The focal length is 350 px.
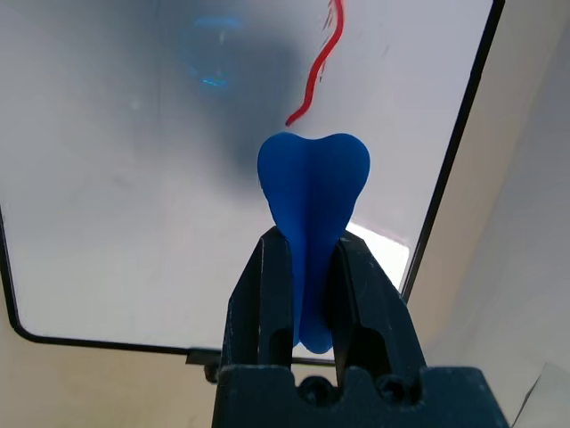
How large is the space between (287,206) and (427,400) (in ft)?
0.21

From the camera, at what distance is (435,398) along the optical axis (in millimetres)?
60

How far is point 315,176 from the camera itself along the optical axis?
10.8cm

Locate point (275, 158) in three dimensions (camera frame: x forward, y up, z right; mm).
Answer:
(109, 17, -1)

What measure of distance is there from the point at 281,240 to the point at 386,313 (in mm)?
37

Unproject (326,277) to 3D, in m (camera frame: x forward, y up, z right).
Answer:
(0.107, -0.020, 0.014)

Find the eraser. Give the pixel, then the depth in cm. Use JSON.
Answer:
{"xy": [312, 191], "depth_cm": 10.9}

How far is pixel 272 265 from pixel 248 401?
0.133 feet

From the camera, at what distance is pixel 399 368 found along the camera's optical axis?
0.234 feet

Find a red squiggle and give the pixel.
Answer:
[316,67]

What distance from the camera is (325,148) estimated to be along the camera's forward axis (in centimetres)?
10.8

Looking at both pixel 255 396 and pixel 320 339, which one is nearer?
pixel 255 396

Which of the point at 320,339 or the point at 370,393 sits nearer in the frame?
the point at 370,393

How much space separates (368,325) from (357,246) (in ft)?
0.10

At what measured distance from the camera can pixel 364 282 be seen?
3.55 inches

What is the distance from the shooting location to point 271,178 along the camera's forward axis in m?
0.11

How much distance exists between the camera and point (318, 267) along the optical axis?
0.351 feet

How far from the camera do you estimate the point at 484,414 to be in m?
0.06
